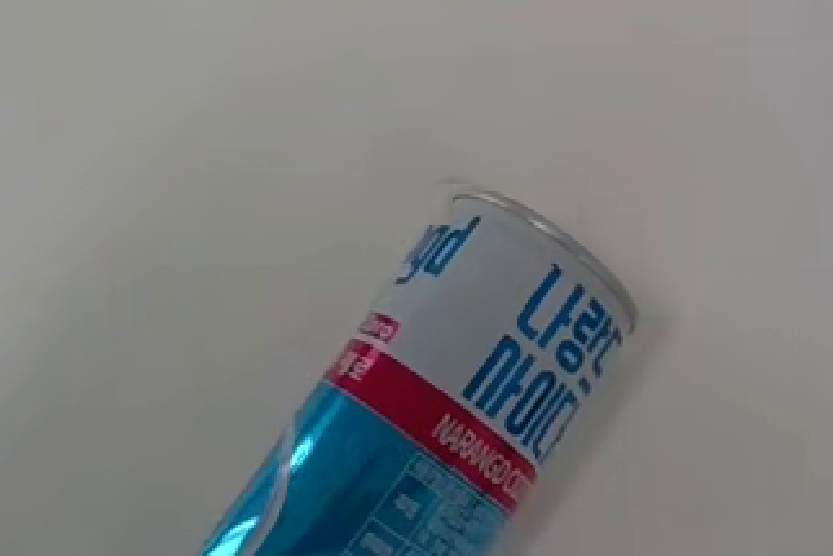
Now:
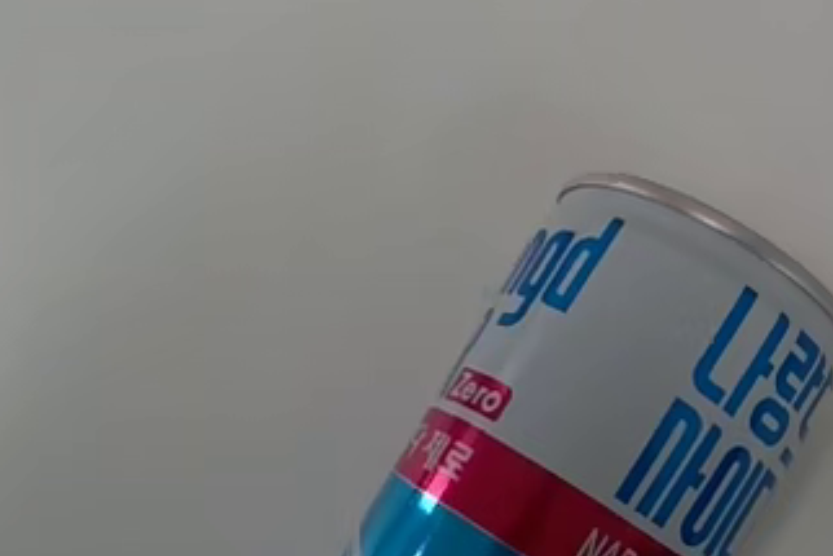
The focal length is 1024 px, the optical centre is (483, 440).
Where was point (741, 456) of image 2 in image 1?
[548, 377]
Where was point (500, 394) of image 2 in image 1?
[392, 327]
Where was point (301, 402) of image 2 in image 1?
[259, 347]
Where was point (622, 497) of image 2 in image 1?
[466, 396]
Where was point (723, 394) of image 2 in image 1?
[536, 334]
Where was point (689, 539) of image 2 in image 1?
[511, 429]
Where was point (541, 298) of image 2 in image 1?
[424, 267]
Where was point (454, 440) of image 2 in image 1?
[360, 356]
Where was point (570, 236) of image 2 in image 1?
[446, 228]
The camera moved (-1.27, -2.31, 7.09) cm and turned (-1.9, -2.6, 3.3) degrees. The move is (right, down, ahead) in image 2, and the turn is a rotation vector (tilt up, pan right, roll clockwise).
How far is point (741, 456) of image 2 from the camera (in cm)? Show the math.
Same point in image 1: (548, 377)
Lens distortion: small
Without the rotation = (548, 377) rotated by (1.9, 2.6, -3.3) degrees = (590, 338)
Disparity in x = 590 - 741 = -151 px
Pixels from centre = 590 - 483 = 107 px
Depth = (focal length * move right - pixels from centre * move ahead) / disparity = (1024 * (-1.27) - 107 * 7.09) / (-151) = (-1300.48 - 758.63) / (-151) = -2059.11 / (-151) = 13.6 cm
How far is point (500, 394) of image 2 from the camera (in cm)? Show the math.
Same point in image 1: (392, 327)
Lens distortion: small
Without the rotation = (392, 327) rotated by (1.9, 2.6, -3.3) degrees = (431, 297)
Disparity in y = 297 - 394 = -97 px
Pixels from centre = 297 - 440 = -143 px
Depth = (focal length * move down - pixels from centre * move ahead) / disparity = (1024 * (-2.31) - (-143) * 7.09) / (-97) = (-2365.44 - (-1013.87)) / (-97) = -1351.57 / (-97) = 13.9 cm
